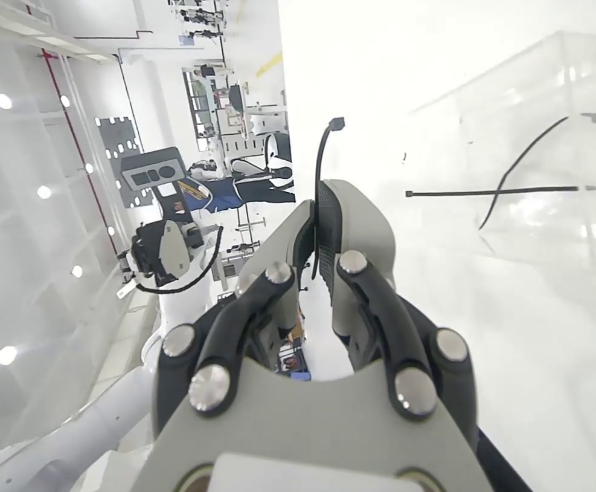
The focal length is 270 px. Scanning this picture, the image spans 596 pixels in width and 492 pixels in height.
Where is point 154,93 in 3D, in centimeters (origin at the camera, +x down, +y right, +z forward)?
(-327.4, -307.4, 544.2)

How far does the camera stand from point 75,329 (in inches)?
219.89

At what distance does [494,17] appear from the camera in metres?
0.127

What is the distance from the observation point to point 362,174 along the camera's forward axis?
332 millimetres

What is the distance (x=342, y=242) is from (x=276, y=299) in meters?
0.030

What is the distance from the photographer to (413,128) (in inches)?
8.57

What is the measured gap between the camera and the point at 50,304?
5.023 metres

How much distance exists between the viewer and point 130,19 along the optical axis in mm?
4638

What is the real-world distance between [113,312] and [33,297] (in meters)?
1.993

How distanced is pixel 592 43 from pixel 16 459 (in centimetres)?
83.0

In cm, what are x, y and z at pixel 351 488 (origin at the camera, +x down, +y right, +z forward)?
(3.9, 0.9, 5.3)

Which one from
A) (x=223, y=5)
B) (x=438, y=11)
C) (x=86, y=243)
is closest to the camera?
(x=438, y=11)

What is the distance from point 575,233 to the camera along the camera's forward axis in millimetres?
129

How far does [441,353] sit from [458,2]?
0.211 m

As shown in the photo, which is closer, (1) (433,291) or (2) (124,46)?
(1) (433,291)

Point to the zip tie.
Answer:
(318, 171)

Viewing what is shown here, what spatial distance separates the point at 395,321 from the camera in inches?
2.89

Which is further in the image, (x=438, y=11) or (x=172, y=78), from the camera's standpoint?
(x=172, y=78)
